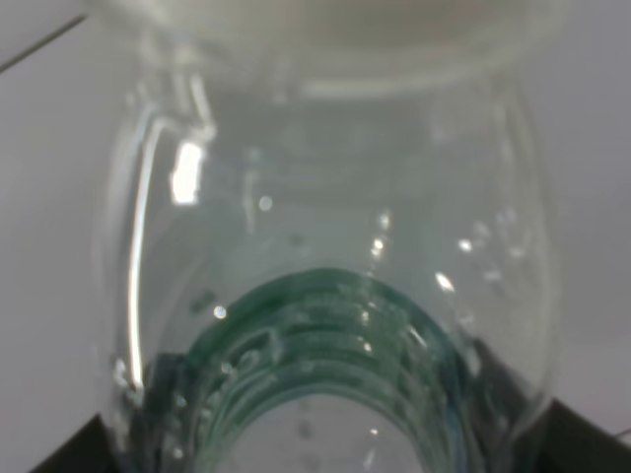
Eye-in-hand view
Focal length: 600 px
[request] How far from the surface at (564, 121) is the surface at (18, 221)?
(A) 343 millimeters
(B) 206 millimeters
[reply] (A) 343 millimeters
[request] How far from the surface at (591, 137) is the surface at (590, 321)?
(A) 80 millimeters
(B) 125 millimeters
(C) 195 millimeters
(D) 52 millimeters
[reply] (B) 125 millimeters
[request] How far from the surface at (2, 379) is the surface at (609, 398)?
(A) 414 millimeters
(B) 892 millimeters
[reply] (A) 414 millimeters
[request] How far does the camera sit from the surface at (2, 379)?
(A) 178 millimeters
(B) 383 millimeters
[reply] (B) 383 millimeters
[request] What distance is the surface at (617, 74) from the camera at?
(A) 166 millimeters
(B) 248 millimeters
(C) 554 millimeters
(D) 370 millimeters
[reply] (D) 370 millimeters
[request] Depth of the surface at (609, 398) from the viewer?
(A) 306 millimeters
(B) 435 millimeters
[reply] (B) 435 millimeters
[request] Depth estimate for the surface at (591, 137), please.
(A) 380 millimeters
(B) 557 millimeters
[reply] (A) 380 millimeters
